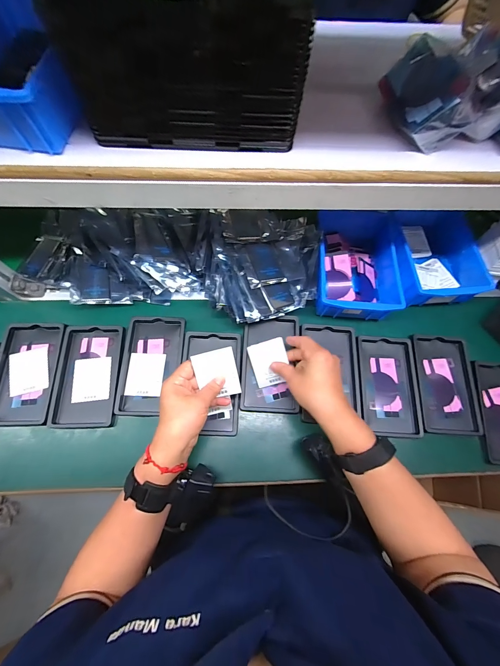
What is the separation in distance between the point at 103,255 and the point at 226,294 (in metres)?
0.22

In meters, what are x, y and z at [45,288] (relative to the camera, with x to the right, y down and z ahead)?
(-0.360, -0.079, 0.500)

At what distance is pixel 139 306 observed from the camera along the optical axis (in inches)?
19.34

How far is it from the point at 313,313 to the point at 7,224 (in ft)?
1.87

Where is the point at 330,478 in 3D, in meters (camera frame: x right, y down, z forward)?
(0.111, 0.201, 0.391)

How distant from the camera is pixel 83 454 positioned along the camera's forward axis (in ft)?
1.37

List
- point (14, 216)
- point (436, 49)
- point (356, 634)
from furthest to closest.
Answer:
point (14, 216) > point (436, 49) > point (356, 634)

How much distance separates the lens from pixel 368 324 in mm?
507

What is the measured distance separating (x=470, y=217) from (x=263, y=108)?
0.45m

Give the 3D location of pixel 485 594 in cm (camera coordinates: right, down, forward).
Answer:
(19.7, 21.9, 23.8)

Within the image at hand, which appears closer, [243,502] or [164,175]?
[164,175]

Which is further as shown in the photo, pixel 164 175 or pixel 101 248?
pixel 101 248

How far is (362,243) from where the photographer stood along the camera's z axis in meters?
0.55

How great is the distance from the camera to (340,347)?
1.610 ft

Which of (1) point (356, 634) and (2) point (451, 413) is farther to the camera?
(2) point (451, 413)

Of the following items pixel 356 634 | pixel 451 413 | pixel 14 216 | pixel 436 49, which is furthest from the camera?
pixel 14 216

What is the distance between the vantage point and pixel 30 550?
3.148ft

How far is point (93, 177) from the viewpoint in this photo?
30.9 cm

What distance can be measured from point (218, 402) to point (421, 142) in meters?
0.40

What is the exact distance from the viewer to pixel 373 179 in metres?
0.33

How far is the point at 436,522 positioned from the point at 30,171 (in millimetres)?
574

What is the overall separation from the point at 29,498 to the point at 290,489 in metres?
1.06

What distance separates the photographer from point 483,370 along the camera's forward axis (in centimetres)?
47.8
